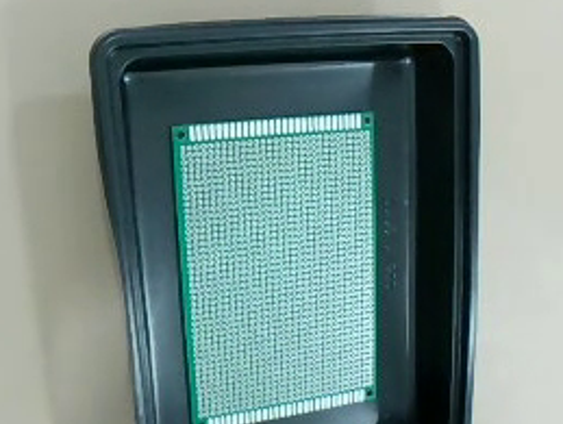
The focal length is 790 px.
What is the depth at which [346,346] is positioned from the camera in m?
0.313

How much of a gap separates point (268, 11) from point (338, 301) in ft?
0.376

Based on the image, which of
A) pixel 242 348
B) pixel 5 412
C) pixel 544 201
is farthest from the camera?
pixel 544 201

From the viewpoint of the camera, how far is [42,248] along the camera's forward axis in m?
0.265

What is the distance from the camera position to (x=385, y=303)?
31.7 cm

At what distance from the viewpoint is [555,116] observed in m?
0.339

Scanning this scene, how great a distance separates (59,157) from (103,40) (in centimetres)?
5.1

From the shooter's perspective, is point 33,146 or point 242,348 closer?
point 33,146

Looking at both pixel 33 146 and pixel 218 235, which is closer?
pixel 33 146

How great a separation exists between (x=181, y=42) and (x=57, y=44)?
4.7cm

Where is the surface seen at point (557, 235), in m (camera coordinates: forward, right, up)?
(0.350, 0.129, -0.010)

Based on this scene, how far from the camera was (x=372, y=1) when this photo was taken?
297 millimetres

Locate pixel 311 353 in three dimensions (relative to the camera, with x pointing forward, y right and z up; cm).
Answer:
(30.8, 1.3, -5.6)

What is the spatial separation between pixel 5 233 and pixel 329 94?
128mm

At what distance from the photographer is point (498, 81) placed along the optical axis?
12.77 inches

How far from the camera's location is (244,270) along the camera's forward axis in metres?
0.292

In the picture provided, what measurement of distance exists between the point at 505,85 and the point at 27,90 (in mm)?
196

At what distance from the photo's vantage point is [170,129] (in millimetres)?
271

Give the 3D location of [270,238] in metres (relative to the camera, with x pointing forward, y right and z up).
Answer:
(0.293, -0.004, -0.010)

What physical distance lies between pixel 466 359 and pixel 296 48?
13.9 centimetres

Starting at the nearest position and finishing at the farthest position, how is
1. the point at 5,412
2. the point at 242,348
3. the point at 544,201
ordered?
the point at 5,412
the point at 242,348
the point at 544,201

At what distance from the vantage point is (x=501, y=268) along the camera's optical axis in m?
0.341

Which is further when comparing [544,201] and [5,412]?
[544,201]
